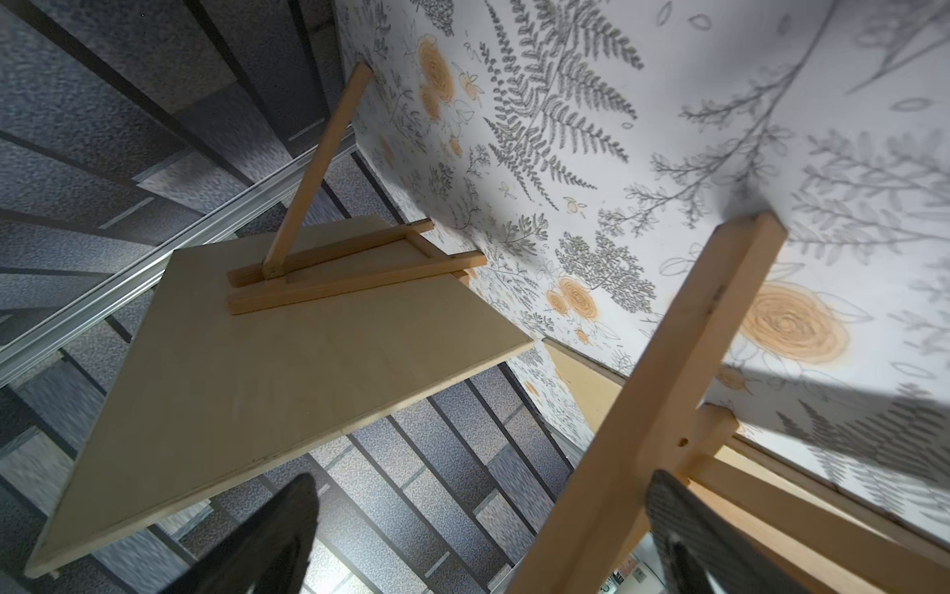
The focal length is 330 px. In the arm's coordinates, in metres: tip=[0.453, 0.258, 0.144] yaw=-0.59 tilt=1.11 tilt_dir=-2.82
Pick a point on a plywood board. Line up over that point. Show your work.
Plywood board: at (235, 390)
Where the gripper would land: (698, 283)
Error right in the picture ≈ -0.137 m
Error up in the picture ≈ -0.137 m
Picture right, in the arm's axes = (cos(yaw), sin(yaw)) = (cos(-0.59), sin(-0.59)) = (0.831, -0.556)
Picture up, in the arm's axes = (-sin(yaw), cos(yaw)) = (0.556, 0.831)
Move = error right · picture right + error up · picture up = -0.137 · (0.831, -0.556) + (-0.137) · (0.556, 0.831) = (-0.190, -0.038) m
Goal = tip + move = (0.453, 0.258) + (-0.190, -0.038) = (0.263, 0.220) m
Length of the move = √((-0.190)² + (-0.038)²) = 0.194 m
Lined up already (within 0.02 m)? 0.194 ≥ 0.02, so no
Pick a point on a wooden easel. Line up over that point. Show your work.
Wooden easel: at (262, 285)
Where the gripper would land: (698, 283)
Error right in the picture ≈ -0.261 m
Error up in the picture ≈ -0.230 m
Picture right, in the arm's axes = (cos(yaw), sin(yaw)) = (cos(-0.59), sin(-0.59)) = (0.831, -0.556)
Picture up, in the arm's axes = (-sin(yaw), cos(yaw)) = (0.556, 0.831)
Move = error right · picture right + error up · picture up = -0.261 · (0.831, -0.556) + (-0.230) · (0.556, 0.831) = (-0.345, -0.046) m
Goal = tip + move = (0.453, 0.258) + (-0.345, -0.046) = (0.108, 0.212) m
Length of the move = √((-0.345)² + (-0.046)²) = 0.348 m
Lined up already (within 0.02 m)? 0.348 ≥ 0.02, so no
